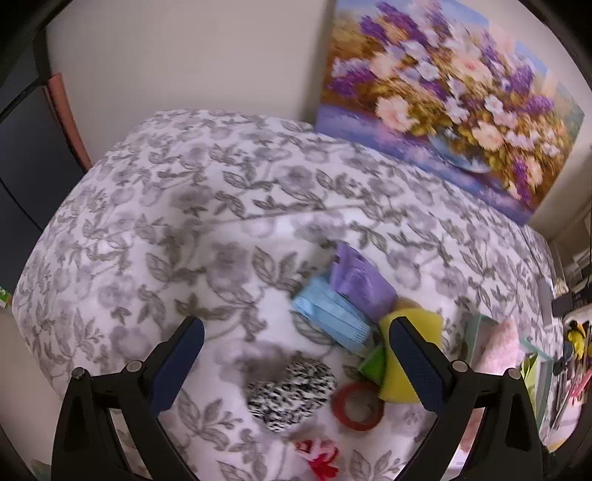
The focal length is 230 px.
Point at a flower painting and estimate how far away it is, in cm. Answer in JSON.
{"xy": [444, 99], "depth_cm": 28.0}
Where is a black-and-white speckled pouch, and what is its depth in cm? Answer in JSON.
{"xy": [292, 396], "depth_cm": 17.1}
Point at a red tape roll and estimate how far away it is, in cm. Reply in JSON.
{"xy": [357, 407], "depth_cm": 20.0}
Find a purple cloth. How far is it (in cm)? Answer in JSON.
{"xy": [360, 281], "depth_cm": 23.0}
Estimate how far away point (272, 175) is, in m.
0.358
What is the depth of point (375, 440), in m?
0.179
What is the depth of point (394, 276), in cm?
28.1
